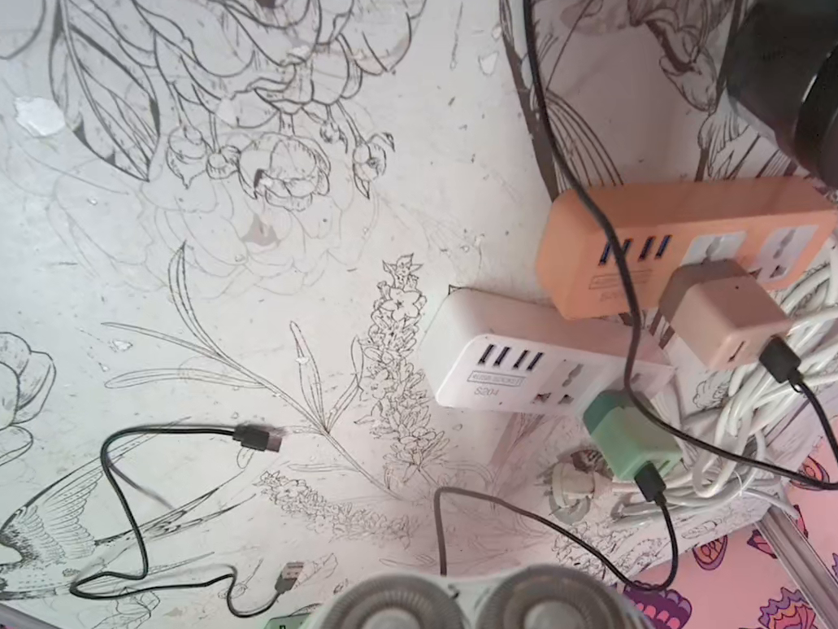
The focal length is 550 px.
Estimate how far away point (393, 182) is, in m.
0.219
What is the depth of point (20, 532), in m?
0.285
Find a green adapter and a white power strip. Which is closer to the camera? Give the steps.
Green adapter: at (633, 443), depth ~ 30.7 cm
White power strip: at (503, 355), depth ~ 27.1 cm
Depths: 27.1 < 30.7
Closer to the camera: white power strip
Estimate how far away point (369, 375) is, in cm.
29.3
